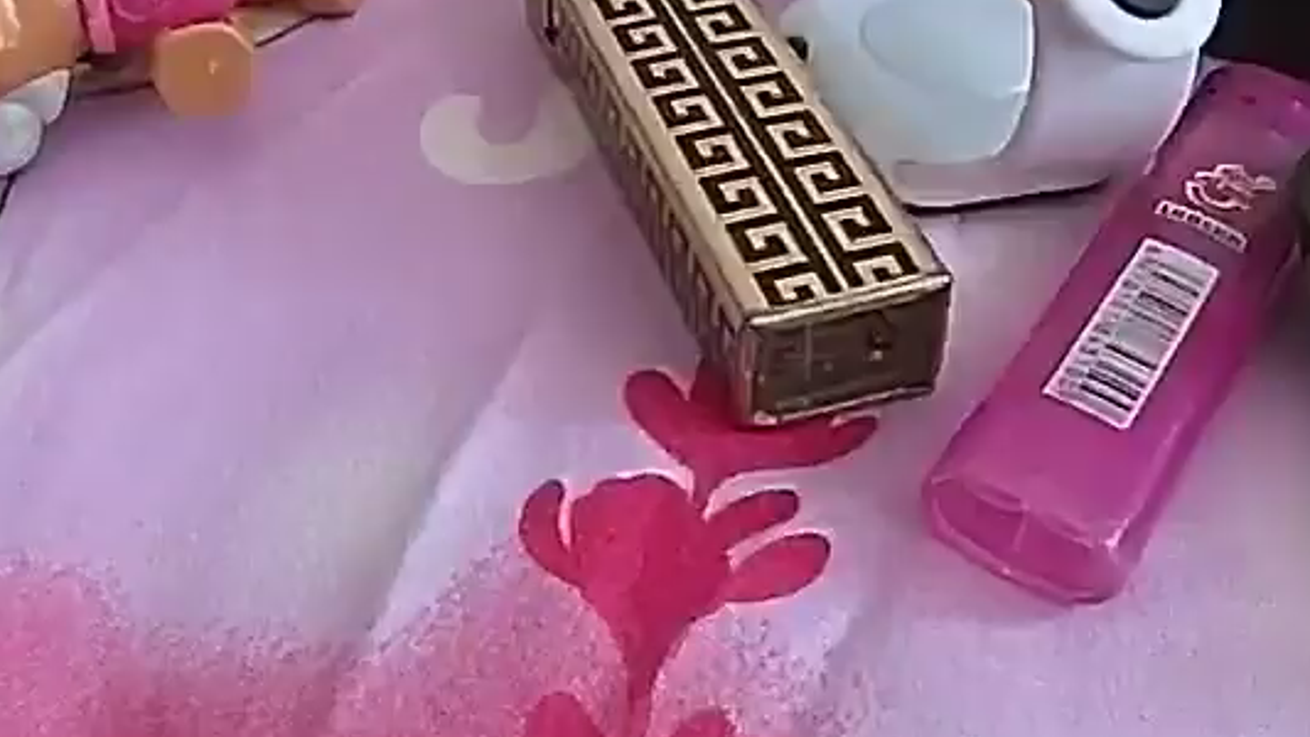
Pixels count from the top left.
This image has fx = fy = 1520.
Compared with the toy dog at <72, 6>, is the pink lighter at <1129, 337> further right or left in the photo?
right
Horizontally in the photo, is the path from the toy dog at <72, 6> to the patterned gold box at <736, 153> to the right or to the left?
right
Down or up in the picture: which way must the patterned gold box at <736, 153> go to end up at the pink lighter at <1129, 337>?
down
Which vertical direction in the frame gets the pink lighter at <1129, 337> over to the toy dog at <72, 6>?
up
